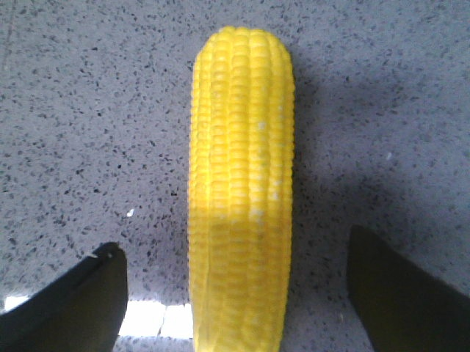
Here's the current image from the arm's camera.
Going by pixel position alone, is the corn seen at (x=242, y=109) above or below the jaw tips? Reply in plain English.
In the image, the corn seen at (x=242, y=109) is above the jaw tips.
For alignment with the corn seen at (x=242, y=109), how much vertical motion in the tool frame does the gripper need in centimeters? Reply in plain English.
In the gripper's frame, the corn seen at (x=242, y=109) sits relative to its pointing line, up or down, at 4 cm up.
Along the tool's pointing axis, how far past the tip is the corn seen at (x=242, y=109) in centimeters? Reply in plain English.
To be level with the corn seen at (x=242, y=109), the gripper must still advance 5 cm.
